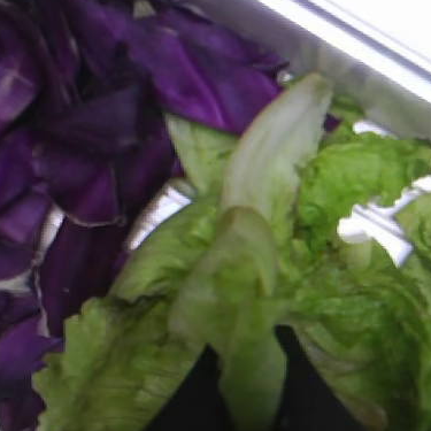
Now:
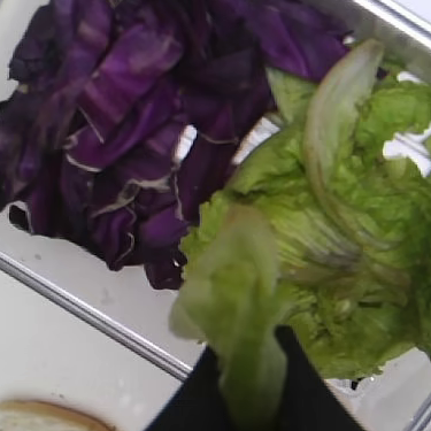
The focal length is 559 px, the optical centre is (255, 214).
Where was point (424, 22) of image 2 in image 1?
[387, 47]
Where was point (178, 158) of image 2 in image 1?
[43, 245]
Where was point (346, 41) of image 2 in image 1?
[281, 79]
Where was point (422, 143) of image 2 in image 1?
[392, 218]
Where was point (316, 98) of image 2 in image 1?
[236, 157]
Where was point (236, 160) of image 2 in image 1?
[131, 246]
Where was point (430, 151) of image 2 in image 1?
[404, 229]
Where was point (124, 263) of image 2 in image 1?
out of view
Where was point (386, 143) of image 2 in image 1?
[342, 220]
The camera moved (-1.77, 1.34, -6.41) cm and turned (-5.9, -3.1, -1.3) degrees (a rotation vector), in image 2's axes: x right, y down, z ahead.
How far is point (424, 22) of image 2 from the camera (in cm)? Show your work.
Same point in image 1: (387, 47)
Lens distortion: small
With the camera's turn undone = (387, 47) rotated by (5.9, 3.1, 1.3) degrees = (430, -17)
Parallax in y = -17 − 22 = -39 px
Pixels from centre = -17 − 214 = -231 px
Depth = (focal length × move down − pixels from centre × move ahead) / parallax = (559 × 1.34 − (-231) × (-6.41)) / (-39) = (749.06 − 1480.71) / (-39) = -731.65 / (-39) = 18.8 cm
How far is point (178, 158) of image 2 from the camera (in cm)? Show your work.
Same point in image 1: (43, 245)
Lens distortion: small
With the camera's turn undone = (43, 245) rotated by (5.9, 3.1, 1.3) degrees = (77, 183)
Parallax in x = 77 − 178 = -101 px
Pixels from centre = 77 − 255 = -178 px
Depth = (focal length × move right − pixels from centre × move ahead) / parallax = (559 × (-1.77) − (-178) × (-6.41)) / (-101) = (-989.43 − 1140.98) / (-101) = -2130.41 / (-101) = 21.1 cm
